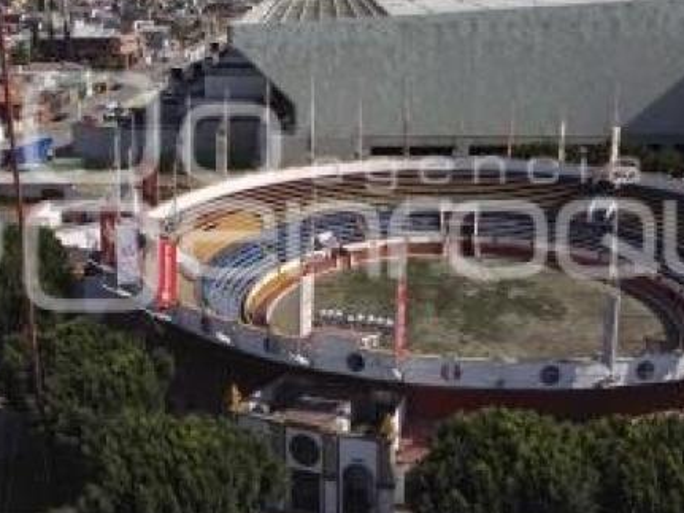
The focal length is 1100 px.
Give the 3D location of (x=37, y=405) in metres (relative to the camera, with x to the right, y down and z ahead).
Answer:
(-8.18, 3.99, 29.79)

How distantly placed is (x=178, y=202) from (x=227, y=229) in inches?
120

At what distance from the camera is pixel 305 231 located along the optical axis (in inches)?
2064

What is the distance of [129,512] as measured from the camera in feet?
81.0

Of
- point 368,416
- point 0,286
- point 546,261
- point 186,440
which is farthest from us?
point 546,261

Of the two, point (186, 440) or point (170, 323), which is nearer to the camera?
point (186, 440)

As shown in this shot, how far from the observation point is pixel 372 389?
32.5m

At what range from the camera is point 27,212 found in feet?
188

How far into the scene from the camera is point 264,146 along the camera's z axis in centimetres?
6501

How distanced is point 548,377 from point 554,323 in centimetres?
1200

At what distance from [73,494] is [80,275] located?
12.4 metres

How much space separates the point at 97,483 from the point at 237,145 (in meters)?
44.0

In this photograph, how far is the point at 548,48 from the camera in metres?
64.2

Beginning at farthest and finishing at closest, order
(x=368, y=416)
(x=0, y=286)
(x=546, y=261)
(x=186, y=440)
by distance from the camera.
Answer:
(x=546, y=261) → (x=0, y=286) → (x=368, y=416) → (x=186, y=440)

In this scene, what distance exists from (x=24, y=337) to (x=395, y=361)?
35.6 feet

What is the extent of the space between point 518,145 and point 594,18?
8681mm

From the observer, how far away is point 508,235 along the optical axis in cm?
5382

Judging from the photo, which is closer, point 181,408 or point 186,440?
point 186,440

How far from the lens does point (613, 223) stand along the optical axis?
5234 centimetres

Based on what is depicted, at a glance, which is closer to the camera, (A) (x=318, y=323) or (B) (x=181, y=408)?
(B) (x=181, y=408)

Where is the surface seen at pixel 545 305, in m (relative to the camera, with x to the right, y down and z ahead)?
(8.42, 2.03, 45.58)

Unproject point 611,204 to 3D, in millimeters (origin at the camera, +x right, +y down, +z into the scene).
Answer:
(13234, -2575, 53621)

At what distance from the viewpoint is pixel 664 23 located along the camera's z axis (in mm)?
63689
